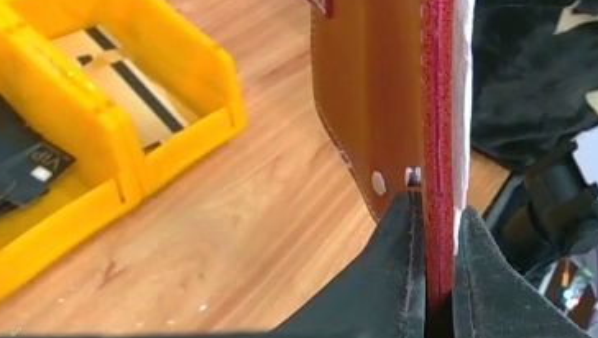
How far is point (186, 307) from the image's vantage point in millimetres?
562

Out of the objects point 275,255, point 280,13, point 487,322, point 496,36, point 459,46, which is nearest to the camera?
point 487,322

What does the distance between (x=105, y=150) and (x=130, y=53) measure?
151mm

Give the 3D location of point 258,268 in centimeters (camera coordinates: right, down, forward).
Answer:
(-2.9, 8.0, 60.2)

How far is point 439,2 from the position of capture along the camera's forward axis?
0.107 metres

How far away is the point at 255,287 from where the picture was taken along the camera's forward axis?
59.1cm

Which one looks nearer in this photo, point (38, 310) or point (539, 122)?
point (38, 310)

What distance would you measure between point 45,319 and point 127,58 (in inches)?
9.51

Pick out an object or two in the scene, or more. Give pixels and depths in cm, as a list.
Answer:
- yellow bin [186,138]: 59.4 cm

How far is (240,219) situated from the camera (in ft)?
2.043

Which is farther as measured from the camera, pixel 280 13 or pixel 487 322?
pixel 280 13

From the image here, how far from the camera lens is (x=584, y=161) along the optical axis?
590 millimetres

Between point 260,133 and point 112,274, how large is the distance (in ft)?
0.635

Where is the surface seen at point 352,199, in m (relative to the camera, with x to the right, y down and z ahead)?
(0.053, 0.028, 0.679)

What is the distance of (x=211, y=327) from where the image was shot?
1.833 ft

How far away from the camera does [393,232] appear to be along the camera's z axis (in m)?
0.116

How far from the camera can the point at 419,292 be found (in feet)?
0.306

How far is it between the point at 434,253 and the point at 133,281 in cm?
48.2
